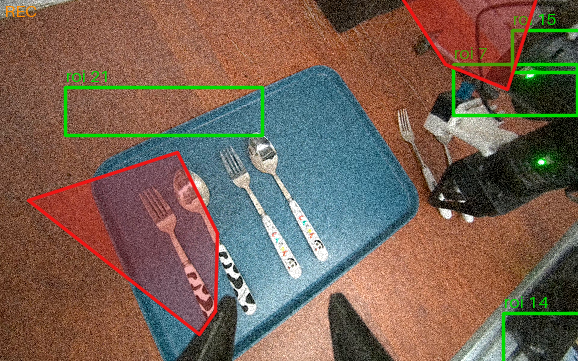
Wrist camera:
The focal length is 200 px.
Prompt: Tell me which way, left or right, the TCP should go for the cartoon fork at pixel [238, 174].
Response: Left.

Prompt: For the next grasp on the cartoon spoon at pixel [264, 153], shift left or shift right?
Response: Left.

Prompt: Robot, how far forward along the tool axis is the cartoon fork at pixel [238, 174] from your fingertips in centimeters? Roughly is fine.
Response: 18 cm.

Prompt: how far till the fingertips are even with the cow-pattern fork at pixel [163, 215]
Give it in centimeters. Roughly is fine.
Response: 14 cm.

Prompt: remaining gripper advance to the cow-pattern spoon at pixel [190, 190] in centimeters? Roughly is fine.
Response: 15 cm.

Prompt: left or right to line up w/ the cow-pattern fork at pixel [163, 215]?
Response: Left.

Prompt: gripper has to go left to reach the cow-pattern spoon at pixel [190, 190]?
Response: Yep.

